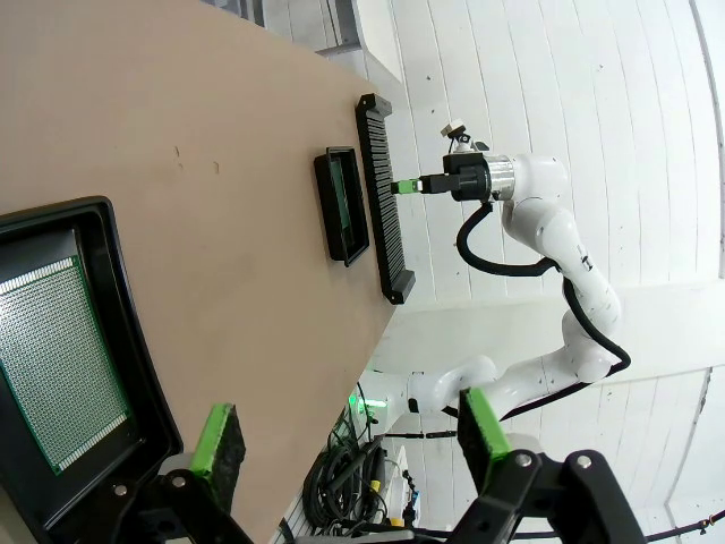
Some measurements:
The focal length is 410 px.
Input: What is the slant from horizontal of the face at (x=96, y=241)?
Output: 85 degrees
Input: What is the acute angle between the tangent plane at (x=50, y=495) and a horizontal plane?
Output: 1 degree
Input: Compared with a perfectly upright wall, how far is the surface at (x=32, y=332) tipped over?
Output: 90 degrees
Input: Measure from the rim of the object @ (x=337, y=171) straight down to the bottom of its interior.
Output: 2.2 cm
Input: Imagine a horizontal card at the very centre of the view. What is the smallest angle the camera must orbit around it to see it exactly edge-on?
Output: 17 degrees
